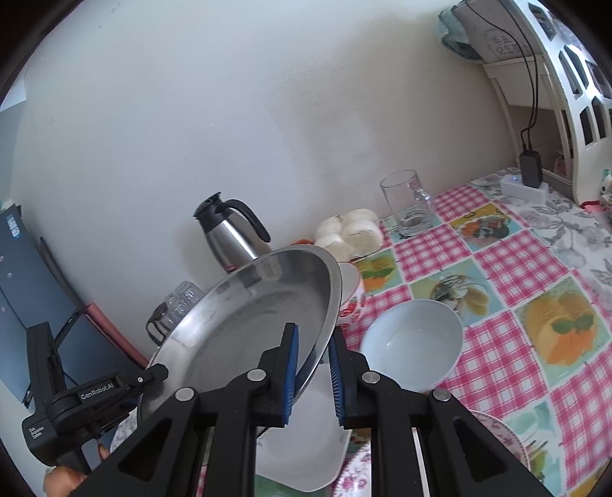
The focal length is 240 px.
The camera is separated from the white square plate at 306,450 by 22.1 centimeters.
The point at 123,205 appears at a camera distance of 67.3 centimeters.
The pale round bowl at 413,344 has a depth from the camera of 24.7 centimeters.
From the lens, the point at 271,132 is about 51.1 centimeters away.
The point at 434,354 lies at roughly 22.0 centimeters from the camera.
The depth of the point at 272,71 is 41.5 centimeters.
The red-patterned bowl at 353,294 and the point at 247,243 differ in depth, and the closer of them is the red-patterned bowl at 353,294.
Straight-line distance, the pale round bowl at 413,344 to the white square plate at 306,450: 18.3 centimeters.
